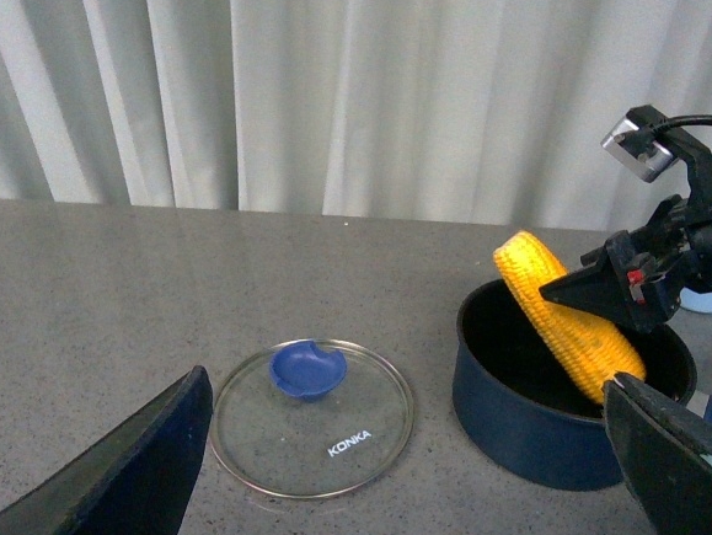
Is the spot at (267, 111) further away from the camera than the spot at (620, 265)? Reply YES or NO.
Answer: YES
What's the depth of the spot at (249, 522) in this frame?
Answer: 32.3 centimetres
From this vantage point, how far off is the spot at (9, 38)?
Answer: 64.1 centimetres
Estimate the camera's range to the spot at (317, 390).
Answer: 36.8 centimetres
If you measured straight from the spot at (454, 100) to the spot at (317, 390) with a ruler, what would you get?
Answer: 44.1 centimetres
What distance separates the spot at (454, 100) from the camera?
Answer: 64.1 centimetres
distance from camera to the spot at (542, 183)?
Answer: 71.2 centimetres
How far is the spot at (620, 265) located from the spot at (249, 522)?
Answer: 29.1 centimetres
